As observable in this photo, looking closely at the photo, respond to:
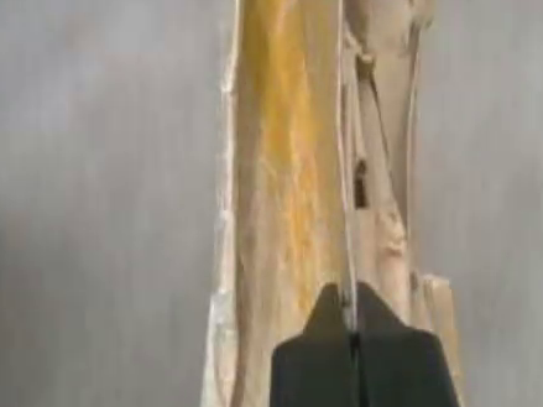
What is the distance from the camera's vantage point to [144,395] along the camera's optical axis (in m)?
0.40

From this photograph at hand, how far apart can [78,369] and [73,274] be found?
0.07 meters

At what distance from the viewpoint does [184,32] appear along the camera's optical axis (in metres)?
0.62

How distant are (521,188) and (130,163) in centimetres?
31.8

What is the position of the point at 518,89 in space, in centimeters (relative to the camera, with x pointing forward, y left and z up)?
(51.9, -21.4, 7.4)

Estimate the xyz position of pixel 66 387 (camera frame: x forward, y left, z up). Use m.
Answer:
(0.410, 0.137, -0.093)

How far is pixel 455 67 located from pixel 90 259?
1.104ft

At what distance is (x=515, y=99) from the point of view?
511 millimetres

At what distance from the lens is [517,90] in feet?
1.70

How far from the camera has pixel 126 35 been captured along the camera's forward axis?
0.63 m

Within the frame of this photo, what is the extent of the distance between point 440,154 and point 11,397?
13.61 inches

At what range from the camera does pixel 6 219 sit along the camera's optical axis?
0.51 m

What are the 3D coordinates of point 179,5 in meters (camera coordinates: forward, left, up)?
(0.650, 0.094, 0.154)

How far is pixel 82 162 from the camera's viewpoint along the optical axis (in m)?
0.53

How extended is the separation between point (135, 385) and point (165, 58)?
0.918ft

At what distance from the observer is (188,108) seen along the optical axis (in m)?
0.56

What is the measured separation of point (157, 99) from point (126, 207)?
4.08 inches

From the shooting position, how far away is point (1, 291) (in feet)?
1.52
